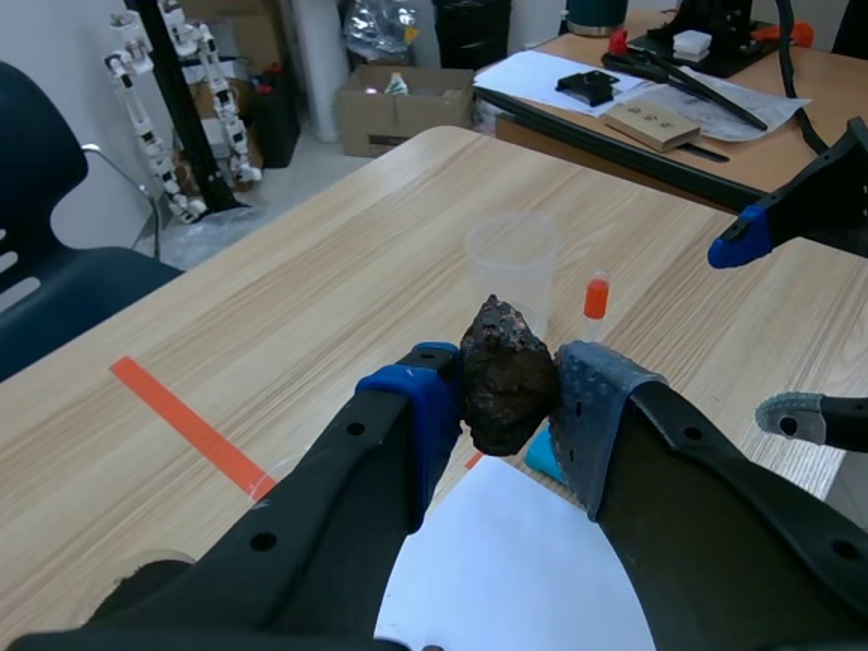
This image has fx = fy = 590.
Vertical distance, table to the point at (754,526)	11.5 inches
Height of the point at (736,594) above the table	11.1 inches
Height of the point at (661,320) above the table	0.0 inches
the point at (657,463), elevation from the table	10.9 inches
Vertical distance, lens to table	14.4 inches
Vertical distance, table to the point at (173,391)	0.0 inches
